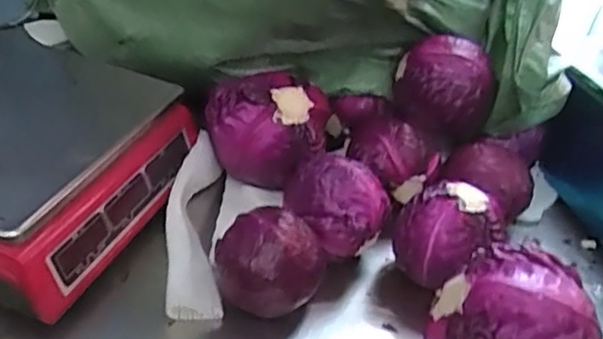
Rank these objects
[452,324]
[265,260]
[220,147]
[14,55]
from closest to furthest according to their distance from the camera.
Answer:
[452,324] < [265,260] < [220,147] < [14,55]

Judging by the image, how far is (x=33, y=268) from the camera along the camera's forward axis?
507mm

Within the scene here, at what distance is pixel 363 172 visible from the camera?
610mm

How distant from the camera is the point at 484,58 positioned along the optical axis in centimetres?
67.7

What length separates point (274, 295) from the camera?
21.65 inches

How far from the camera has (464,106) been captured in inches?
26.69

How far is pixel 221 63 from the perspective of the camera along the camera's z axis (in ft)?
2.305

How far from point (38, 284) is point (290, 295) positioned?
0.208 m

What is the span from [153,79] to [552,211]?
18.86 inches

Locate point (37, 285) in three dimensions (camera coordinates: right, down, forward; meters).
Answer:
(-0.214, 0.094, 0.511)

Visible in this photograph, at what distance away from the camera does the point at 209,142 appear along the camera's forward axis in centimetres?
72.1

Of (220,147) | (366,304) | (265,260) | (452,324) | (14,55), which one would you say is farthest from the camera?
(14,55)

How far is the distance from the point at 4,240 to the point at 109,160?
12.8 centimetres

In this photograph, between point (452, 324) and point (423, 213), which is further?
point (423, 213)

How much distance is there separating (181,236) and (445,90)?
1.014ft

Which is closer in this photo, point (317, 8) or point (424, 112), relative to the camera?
point (317, 8)

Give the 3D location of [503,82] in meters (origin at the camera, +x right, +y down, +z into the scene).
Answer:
(0.212, -0.092, 0.665)

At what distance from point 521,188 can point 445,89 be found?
0.130m

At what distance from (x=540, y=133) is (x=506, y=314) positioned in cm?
32.3

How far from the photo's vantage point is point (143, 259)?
613mm

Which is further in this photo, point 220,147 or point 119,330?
point 220,147

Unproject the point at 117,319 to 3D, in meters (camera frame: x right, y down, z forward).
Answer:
(-0.166, 0.136, 0.572)

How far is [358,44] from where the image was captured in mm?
692
